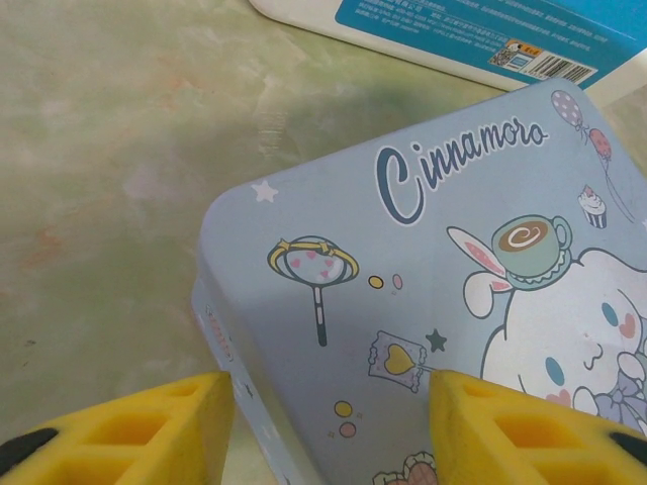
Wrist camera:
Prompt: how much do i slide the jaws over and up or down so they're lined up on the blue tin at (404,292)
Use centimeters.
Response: right by 1.9 cm, up by 1.2 cm

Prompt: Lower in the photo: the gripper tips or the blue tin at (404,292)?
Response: the gripper tips

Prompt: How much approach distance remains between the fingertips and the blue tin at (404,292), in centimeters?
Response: 1.4 cm

